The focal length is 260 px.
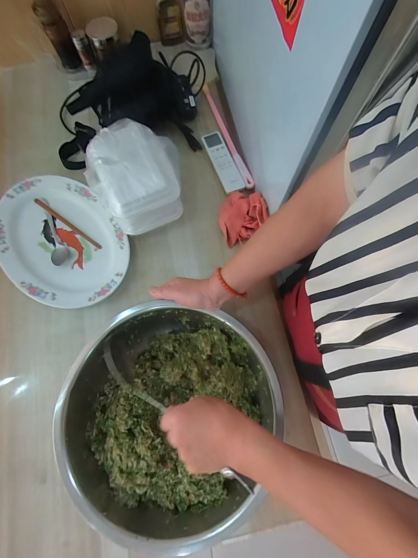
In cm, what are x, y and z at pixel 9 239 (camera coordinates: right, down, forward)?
(-44.0, -8.7, 56.9)

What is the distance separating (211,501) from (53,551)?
303 millimetres

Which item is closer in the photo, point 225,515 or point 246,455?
point 246,455

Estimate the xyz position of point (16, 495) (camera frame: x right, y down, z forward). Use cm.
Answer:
(-34.1, 38.2, 45.6)

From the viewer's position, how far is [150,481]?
0.40 meters

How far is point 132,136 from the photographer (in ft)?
1.65

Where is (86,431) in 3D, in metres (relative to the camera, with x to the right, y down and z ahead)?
(-0.208, 0.260, 0.439)

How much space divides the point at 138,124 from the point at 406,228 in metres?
0.51

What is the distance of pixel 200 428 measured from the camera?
31.6 cm

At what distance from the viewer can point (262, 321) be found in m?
0.52

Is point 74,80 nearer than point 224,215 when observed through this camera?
No

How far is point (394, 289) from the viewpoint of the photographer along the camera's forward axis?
19.6cm

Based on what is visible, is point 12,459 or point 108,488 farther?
point 12,459

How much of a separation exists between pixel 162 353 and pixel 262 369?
0.595ft

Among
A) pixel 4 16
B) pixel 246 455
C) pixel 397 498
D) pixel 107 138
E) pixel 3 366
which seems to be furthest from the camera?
pixel 4 16

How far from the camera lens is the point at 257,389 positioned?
45.7cm

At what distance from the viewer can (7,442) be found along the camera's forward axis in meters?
0.47

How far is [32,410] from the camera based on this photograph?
0.50 metres

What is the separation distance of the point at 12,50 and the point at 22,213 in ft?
1.57

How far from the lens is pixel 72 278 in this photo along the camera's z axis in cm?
55.3

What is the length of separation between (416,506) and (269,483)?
0.409 feet

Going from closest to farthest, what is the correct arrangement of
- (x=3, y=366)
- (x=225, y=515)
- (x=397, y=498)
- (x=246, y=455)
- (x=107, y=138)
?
1. (x=397, y=498)
2. (x=246, y=455)
3. (x=225, y=515)
4. (x=107, y=138)
5. (x=3, y=366)

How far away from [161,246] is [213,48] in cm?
77.9
